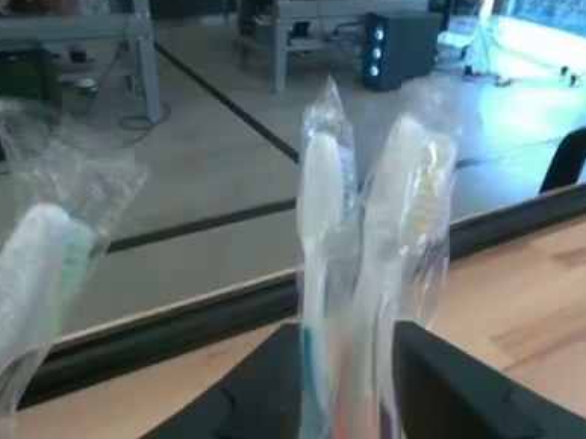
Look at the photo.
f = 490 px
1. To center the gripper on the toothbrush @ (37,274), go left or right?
Going by the photo, left.
